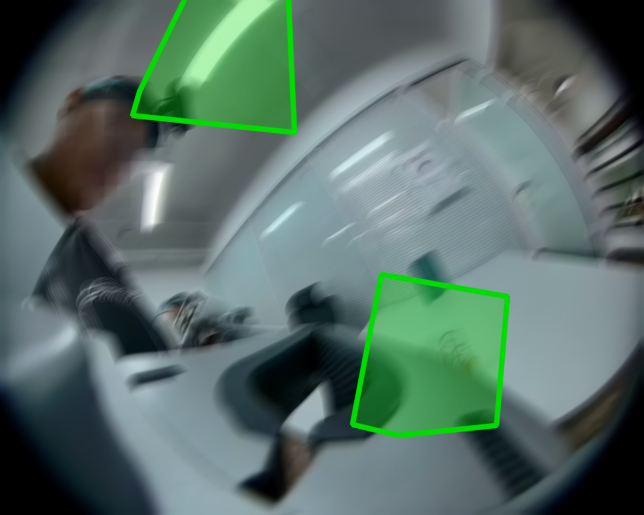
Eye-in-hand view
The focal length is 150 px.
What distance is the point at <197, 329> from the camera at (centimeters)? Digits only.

15.2

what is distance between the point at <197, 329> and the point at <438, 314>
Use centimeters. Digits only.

85.4

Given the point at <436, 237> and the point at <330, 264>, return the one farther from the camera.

point at <330, 264>

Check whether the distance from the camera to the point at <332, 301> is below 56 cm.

no

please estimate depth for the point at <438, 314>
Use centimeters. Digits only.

58.0

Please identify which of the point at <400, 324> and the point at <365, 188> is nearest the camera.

point at <400, 324>

